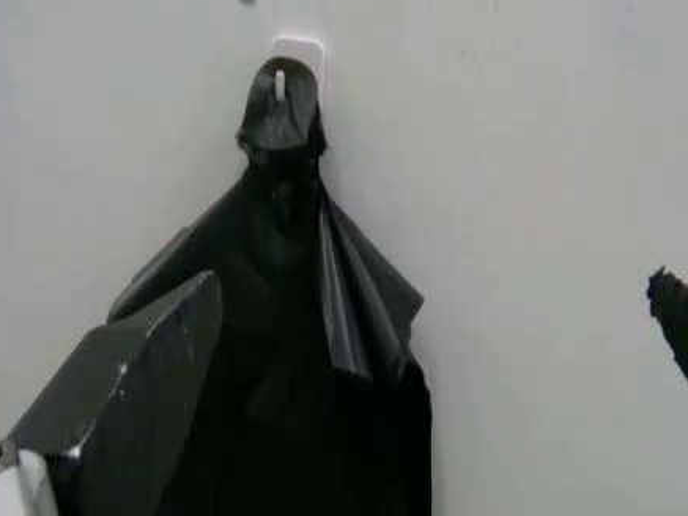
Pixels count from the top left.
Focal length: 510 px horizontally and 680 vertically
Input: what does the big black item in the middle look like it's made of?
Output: thin, shiny plastic sheeting
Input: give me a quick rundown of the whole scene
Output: A black, bag-like item hangs from a small white hook on a pale wall, with its folds spreading out below. A dark gripper finger reaches in from the lower left, and another dark tip shows at the right edge.
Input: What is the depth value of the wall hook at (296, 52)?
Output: 0.46 m
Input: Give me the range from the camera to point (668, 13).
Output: 0.38 m
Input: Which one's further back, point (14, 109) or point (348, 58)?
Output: point (14, 109)
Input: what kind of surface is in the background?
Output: It's a plain, whitish upright surface that looks like a wall or panel.
